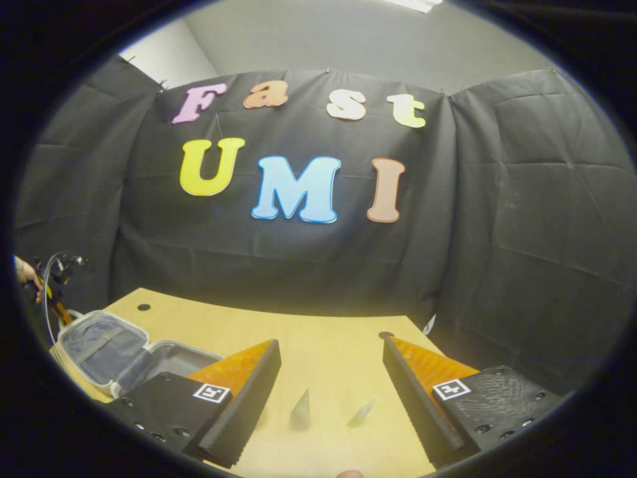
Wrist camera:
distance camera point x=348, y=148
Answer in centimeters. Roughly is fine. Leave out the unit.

81

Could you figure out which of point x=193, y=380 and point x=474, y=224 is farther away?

point x=474, y=224

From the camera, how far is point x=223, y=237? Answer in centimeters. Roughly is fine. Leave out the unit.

80

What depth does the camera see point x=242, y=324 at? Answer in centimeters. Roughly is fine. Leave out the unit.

59

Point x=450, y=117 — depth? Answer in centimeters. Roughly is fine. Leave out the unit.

82

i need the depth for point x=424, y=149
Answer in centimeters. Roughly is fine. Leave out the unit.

83

